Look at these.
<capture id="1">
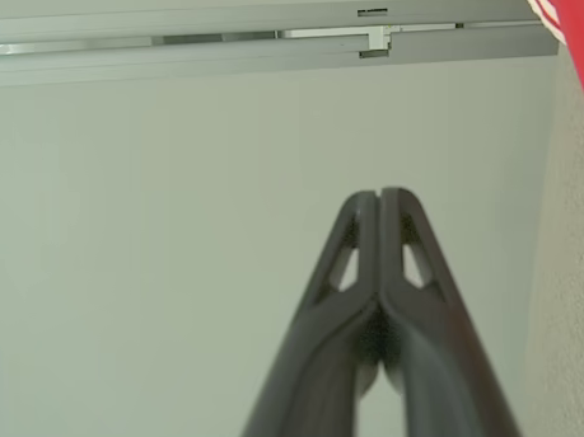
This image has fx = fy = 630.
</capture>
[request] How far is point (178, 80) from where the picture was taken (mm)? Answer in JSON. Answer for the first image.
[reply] {"estimate_mm": 651}
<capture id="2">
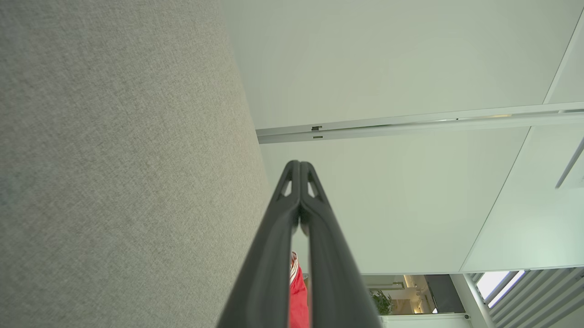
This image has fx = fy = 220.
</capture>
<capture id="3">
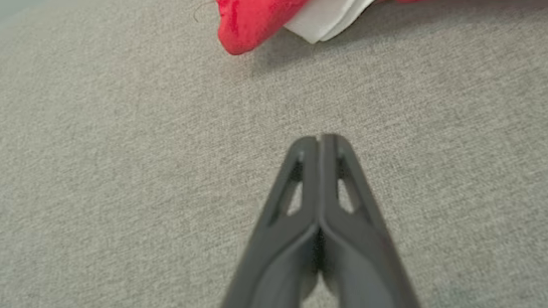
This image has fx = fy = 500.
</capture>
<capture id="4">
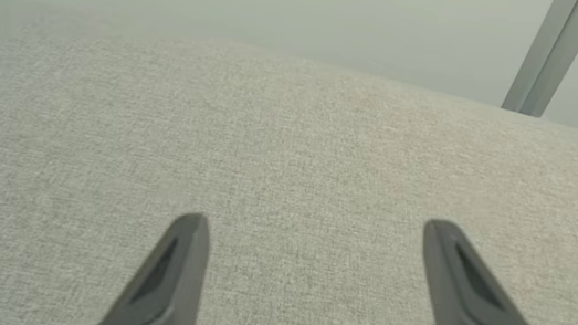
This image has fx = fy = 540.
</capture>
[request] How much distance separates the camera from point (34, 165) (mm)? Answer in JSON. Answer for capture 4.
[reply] {"estimate_mm": 257}
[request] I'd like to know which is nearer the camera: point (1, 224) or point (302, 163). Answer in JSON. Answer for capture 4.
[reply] {"estimate": "point (1, 224)"}
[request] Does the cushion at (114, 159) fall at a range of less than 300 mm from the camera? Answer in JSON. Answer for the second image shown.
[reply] {"estimate": true}
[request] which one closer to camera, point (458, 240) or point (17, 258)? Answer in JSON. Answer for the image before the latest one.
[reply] {"estimate": "point (458, 240)"}
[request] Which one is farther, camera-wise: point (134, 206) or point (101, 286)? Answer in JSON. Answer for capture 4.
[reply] {"estimate": "point (134, 206)"}
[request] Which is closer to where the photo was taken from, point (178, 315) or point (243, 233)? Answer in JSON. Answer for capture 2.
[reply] {"estimate": "point (178, 315)"}
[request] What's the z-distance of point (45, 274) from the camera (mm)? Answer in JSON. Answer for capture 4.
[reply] {"estimate_mm": 206}
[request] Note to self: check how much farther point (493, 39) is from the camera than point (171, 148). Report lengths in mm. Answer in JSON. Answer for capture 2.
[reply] {"estimate_mm": 359}
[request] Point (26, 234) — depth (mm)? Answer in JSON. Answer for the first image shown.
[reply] {"estimate_mm": 772}
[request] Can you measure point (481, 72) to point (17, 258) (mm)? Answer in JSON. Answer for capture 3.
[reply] {"estimate_mm": 221}
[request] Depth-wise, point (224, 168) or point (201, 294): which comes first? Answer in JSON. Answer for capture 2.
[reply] {"estimate": "point (201, 294)"}
